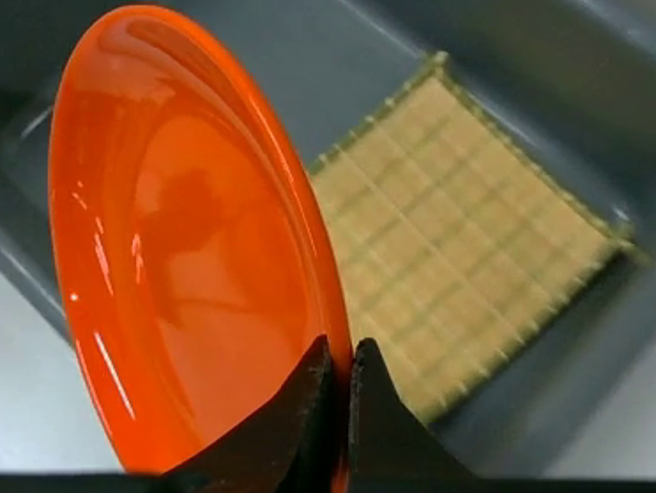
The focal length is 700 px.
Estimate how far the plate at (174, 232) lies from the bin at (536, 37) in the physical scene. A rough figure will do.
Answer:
0.34 m
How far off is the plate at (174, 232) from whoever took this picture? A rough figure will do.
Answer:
0.22 m
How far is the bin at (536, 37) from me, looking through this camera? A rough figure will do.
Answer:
0.47 m
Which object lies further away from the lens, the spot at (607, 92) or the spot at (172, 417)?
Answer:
The spot at (607, 92)
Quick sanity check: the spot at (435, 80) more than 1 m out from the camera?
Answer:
No
